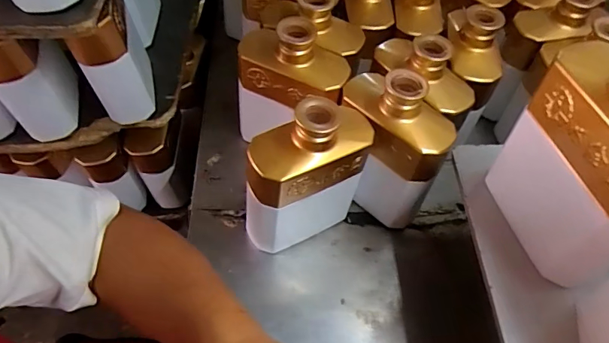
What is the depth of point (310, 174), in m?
0.386
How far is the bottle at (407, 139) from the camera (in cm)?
44.4
